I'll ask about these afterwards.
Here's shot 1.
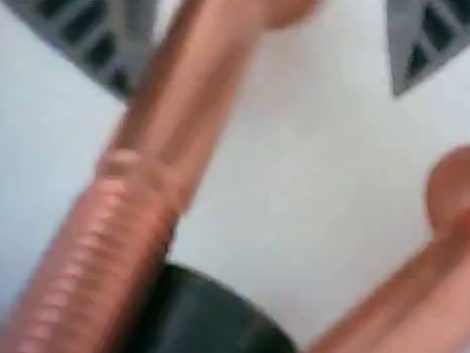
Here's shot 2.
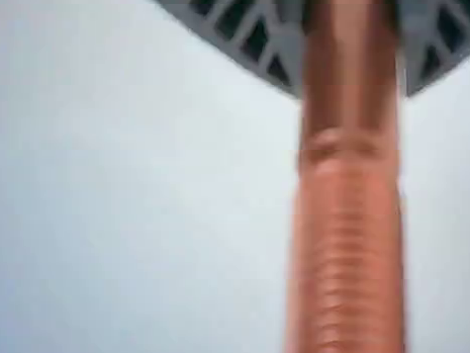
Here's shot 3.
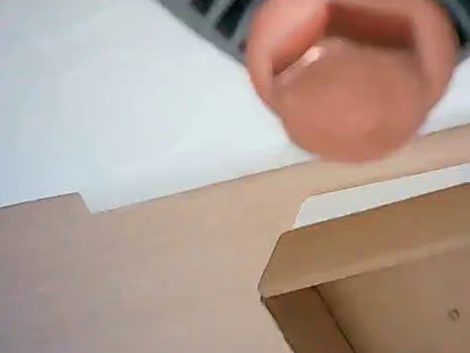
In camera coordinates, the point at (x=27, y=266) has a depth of 32.5 centimetres.
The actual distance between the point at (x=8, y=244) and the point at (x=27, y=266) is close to 2.2 centimetres.
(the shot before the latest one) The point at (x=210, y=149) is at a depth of 16.4 centimetres.
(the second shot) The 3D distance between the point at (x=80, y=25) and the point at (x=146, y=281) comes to 10.5 centimetres.
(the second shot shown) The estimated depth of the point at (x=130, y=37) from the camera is 14.6 centimetres.
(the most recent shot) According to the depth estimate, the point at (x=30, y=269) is 32.4 centimetres from the camera.
